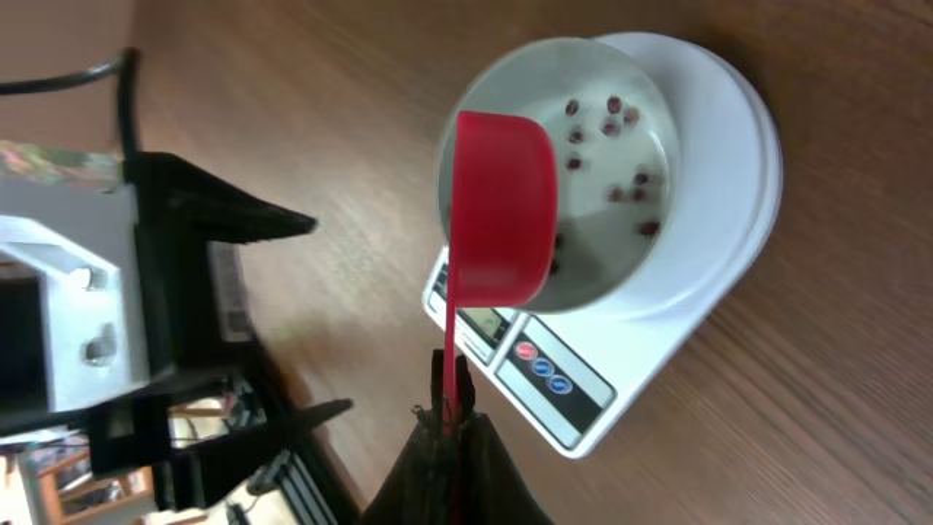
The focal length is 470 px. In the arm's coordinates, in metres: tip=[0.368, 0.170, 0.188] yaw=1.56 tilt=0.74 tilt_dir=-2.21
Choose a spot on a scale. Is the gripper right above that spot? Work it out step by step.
Scale: pixel (572, 363)
Where the gripper would land: (672, 326)
Offset right in the image: about -0.055 m
Offset up in the image: about -0.028 m
Image right, in the arm's axes = (cos(yaw), sin(yaw)) = (cos(1.56), sin(1.56)) = (0.011, 1.000)
Image up, in the arm's axes = (-sin(yaw), cos(yaw)) = (-1.000, 0.011)
Move = offset right * image right + offset up * image up = -0.055 * (0.011, 1.000) + (-0.028) * (-1.000, 0.011) = (0.027, -0.055) m
Goal = tip + move = (0.368, 0.170) + (0.027, -0.055) = (0.395, 0.115) m
Distance to move = sqrt(0.027^2 + (-0.055)^2) = 0.061 m
Lined up (within 0.02 m)? 0.061 >= 0.02, so no
